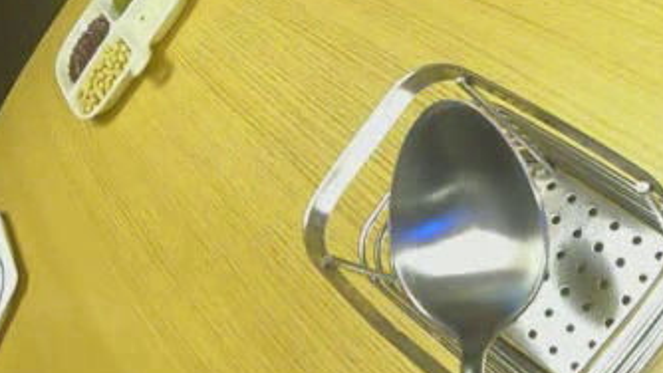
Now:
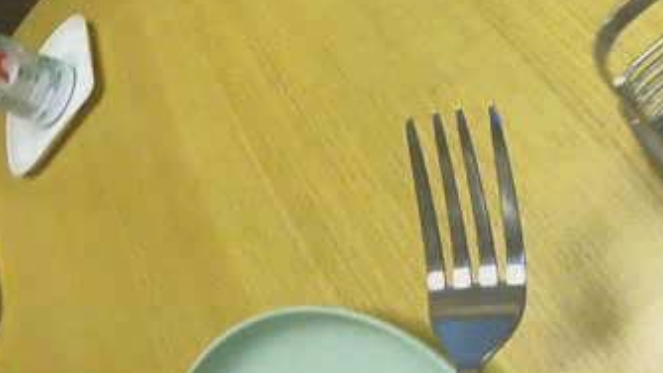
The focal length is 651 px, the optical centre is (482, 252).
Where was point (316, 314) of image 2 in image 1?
out of view
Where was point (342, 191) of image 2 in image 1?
[222, 347]
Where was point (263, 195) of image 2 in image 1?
[165, 358]
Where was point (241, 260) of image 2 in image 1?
out of view
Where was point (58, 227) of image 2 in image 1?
out of view
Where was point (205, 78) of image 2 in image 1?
[103, 257]
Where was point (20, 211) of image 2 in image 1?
out of view
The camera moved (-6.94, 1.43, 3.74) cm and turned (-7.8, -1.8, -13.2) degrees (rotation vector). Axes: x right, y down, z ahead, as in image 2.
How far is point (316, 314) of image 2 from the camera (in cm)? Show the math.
Same point in image 1: out of view, so can't triangulate
Estimated depth: about 24.9 cm
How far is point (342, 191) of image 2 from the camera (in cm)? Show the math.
Same point in image 1: (222, 347)
Lens distortion: too large to triangulate
Estimated depth: about 30.1 cm
